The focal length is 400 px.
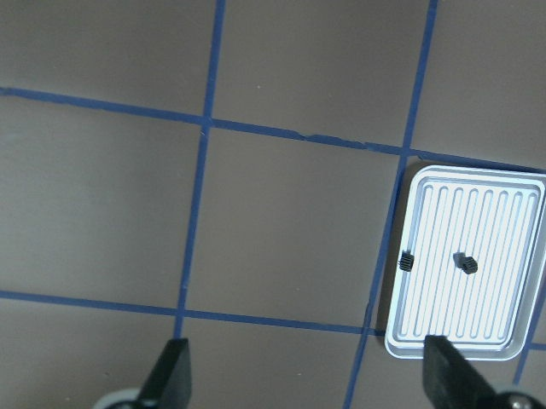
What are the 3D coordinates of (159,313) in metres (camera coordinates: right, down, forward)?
(-0.145, 0.137, 0.497)

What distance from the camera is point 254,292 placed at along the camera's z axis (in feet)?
1.641

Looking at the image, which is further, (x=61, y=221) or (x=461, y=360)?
(x=61, y=221)

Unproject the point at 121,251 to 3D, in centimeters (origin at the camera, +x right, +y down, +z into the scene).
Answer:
(-18.4, 5.7, 47.7)

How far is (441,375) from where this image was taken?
13.0cm

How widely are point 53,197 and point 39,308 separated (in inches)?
5.61

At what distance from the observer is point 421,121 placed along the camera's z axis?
47.1 centimetres

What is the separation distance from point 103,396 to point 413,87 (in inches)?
21.57

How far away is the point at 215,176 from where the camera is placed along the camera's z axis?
0.466m

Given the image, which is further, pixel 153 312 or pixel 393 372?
pixel 393 372

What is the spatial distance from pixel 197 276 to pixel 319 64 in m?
0.290

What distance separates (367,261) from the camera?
502mm

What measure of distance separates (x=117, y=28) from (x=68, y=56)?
2.41 inches

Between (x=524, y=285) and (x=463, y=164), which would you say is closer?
(x=463, y=164)

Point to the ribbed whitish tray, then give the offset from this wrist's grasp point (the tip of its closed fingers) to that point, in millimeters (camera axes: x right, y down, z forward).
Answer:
[498,246], offset (276, -3, 350)

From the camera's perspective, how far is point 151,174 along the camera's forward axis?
46.0 cm

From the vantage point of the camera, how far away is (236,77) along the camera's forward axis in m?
0.445

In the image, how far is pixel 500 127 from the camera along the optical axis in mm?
480
